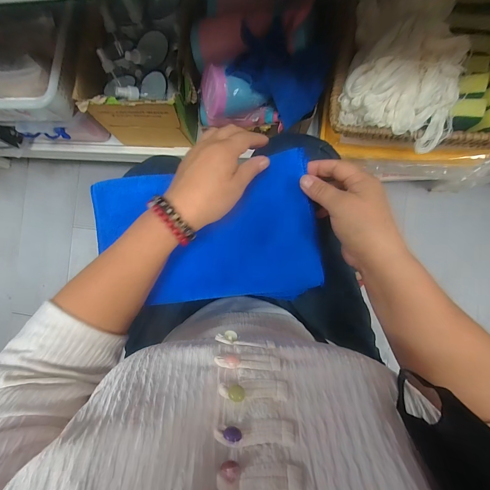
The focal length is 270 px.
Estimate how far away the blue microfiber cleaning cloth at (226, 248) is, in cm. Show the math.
Endpoints: (97, 251), (315, 221)
Physical size ≈ 28.8 cm
Size in pixels = √((315 − 97)² + (251 − 221)²) = 220 px
Depth = focal length × physical size ÷ size in pixels = 270 × 28.8 ÷ 220 = 35.3 cm
